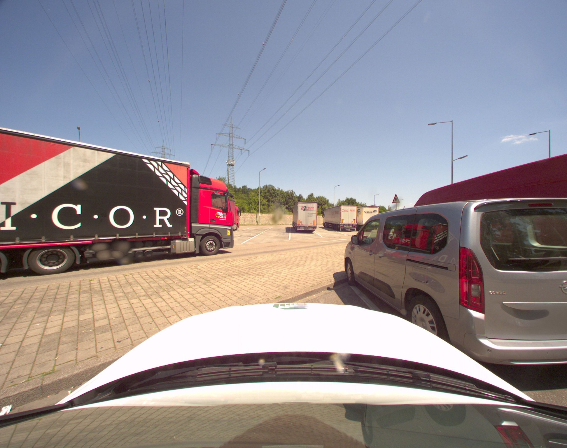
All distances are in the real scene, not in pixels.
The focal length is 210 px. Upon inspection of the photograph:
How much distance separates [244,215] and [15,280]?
41.1 metres

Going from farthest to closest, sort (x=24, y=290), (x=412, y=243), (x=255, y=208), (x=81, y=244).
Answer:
(x=255, y=208) → (x=81, y=244) → (x=24, y=290) → (x=412, y=243)

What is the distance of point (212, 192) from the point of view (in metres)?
9.98

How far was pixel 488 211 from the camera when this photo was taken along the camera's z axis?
2.09 m

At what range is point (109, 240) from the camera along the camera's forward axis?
7739 mm

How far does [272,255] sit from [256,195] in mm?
45596

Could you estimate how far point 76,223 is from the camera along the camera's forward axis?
661cm

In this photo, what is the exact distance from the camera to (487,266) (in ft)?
6.56

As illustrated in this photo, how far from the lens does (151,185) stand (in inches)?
316

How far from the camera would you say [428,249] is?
2.47 m

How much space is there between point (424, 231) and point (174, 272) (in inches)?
232

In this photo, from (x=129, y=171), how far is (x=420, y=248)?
9083mm

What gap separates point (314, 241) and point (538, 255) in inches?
609

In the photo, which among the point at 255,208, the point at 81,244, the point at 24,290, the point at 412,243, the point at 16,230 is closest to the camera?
the point at 412,243

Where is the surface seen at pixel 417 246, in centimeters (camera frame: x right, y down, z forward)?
(176, 32, 287)

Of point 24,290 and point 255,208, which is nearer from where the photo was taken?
point 24,290

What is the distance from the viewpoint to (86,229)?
6743 millimetres

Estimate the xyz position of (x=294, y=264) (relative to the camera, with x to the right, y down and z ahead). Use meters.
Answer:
(0.22, 1.37, 7.05)

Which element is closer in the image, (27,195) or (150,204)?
(27,195)

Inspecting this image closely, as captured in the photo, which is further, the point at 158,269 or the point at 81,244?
the point at 81,244

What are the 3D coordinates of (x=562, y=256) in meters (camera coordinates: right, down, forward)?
(2.70, 0.33, 2.08)

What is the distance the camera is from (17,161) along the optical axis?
5.77 metres

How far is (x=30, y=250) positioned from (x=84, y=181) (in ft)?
7.63
